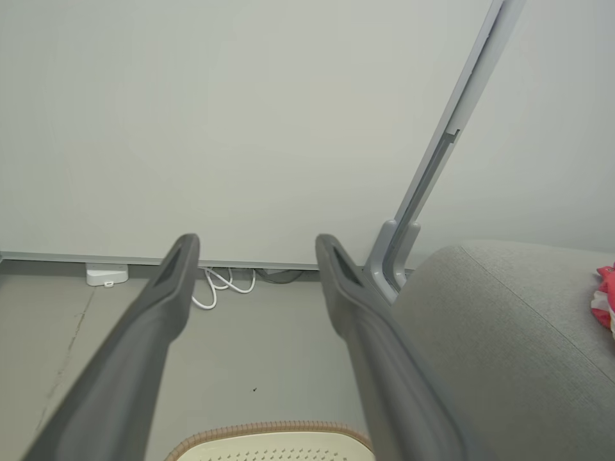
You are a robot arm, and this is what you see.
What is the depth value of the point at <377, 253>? Looks like 922 mm.
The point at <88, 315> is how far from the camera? 614 mm or so.
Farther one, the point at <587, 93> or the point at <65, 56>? It would be the point at <587, 93>.
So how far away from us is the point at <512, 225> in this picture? Its depth is about 1026 mm.
